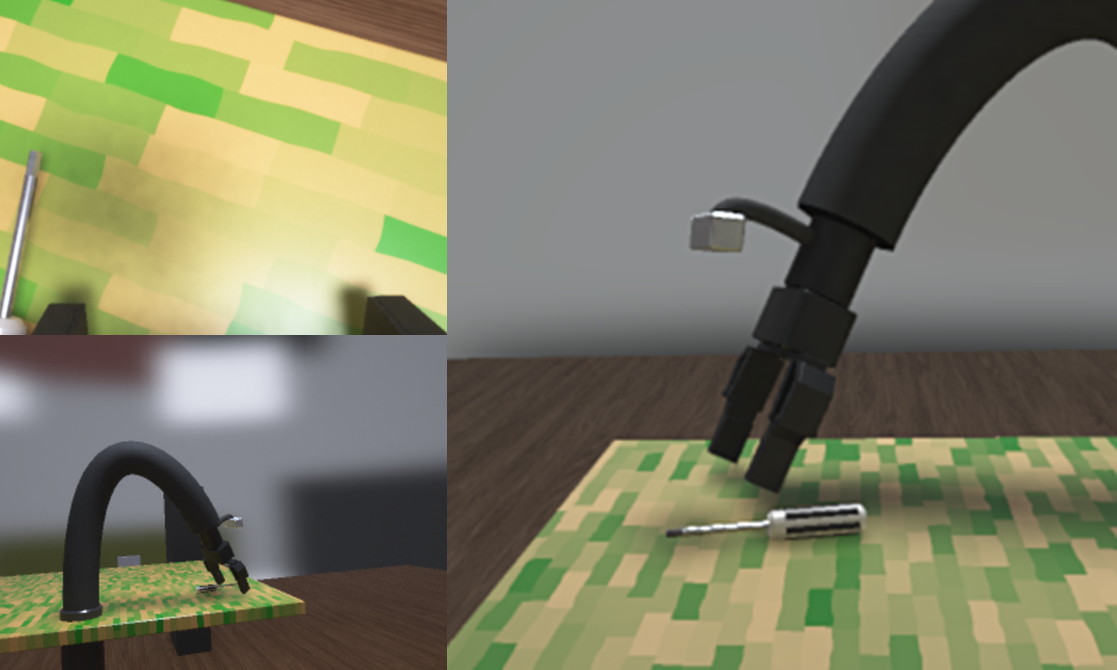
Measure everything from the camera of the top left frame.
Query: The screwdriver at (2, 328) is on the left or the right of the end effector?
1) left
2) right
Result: 1
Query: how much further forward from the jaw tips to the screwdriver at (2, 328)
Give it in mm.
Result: 9mm
